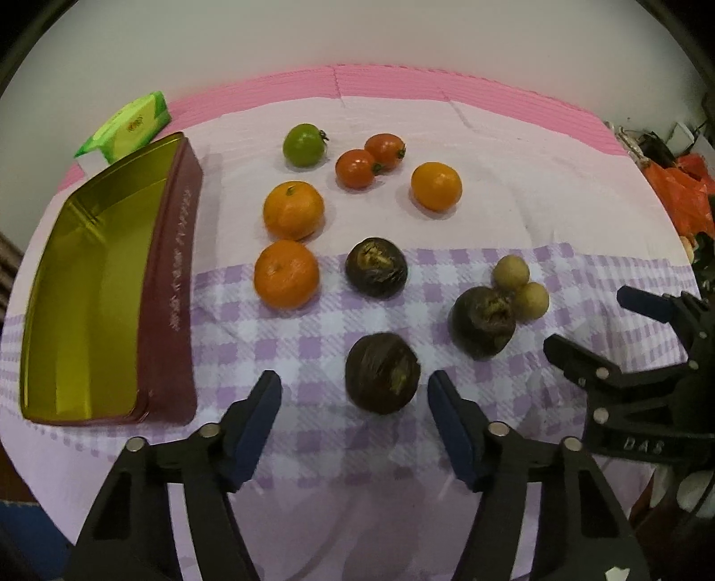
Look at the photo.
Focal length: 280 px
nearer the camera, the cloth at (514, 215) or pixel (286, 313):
pixel (286, 313)
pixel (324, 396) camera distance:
14.3 cm
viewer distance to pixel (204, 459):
6.0 cm
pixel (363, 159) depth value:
18.4 cm
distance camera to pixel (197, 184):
19.9 cm
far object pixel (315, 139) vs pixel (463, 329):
pixel (315, 139)
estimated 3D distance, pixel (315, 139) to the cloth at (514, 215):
17.6 cm
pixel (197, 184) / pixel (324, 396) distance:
20.8 cm
